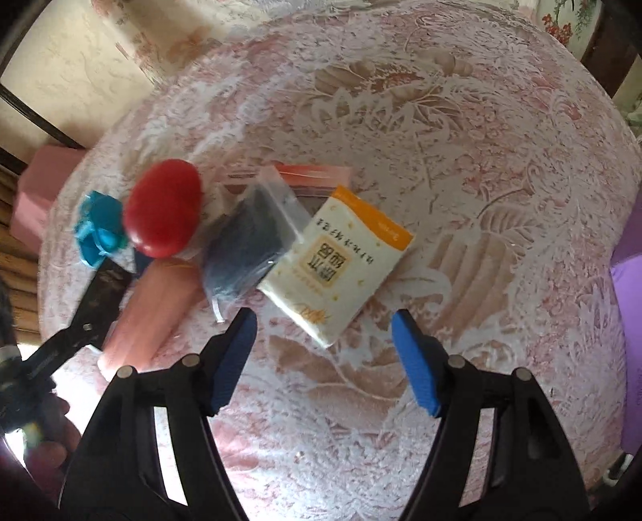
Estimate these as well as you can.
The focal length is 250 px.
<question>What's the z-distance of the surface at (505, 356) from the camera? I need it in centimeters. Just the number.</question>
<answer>11.6</answer>
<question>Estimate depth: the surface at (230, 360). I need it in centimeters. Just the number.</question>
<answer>7.8</answer>
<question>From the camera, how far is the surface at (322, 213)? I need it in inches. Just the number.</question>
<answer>5.1</answer>
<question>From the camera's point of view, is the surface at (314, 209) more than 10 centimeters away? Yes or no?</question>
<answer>Yes.</answer>
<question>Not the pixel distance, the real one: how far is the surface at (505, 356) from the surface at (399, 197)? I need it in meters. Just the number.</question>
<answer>0.128</answer>
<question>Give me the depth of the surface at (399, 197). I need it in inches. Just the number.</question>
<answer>6.0</answer>
